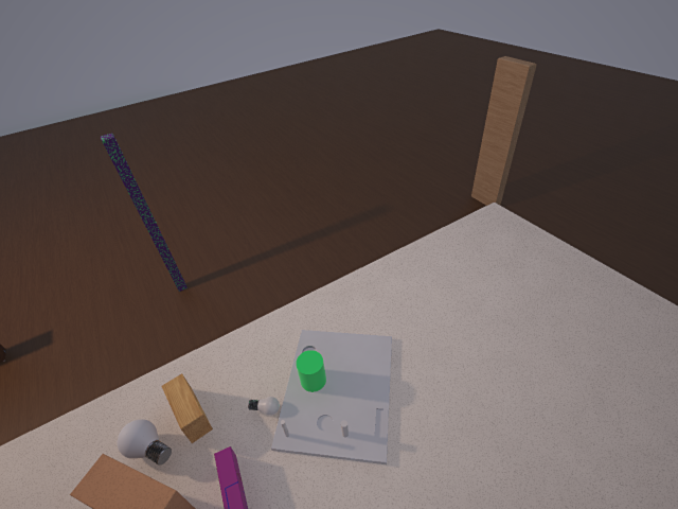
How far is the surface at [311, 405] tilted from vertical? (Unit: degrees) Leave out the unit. 90
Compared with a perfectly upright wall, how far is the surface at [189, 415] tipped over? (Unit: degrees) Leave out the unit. 89
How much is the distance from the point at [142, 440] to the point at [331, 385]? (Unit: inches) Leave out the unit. 11.4
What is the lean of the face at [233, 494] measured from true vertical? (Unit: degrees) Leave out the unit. 89
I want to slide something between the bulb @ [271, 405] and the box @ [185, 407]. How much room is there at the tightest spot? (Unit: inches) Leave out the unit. 2.4
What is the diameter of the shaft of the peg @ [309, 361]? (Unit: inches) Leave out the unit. 1.7
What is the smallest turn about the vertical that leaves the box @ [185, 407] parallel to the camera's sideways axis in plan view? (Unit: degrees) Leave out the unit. 52
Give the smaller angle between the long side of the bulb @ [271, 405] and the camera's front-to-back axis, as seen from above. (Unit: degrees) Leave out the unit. 80
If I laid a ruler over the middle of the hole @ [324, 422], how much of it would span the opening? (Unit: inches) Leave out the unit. 1.0
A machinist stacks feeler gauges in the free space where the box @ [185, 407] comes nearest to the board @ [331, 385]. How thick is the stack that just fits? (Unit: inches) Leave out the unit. 4.0
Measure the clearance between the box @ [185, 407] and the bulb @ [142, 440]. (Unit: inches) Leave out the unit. 1.0
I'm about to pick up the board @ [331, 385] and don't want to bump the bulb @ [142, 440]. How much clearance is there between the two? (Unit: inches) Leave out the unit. 5.7
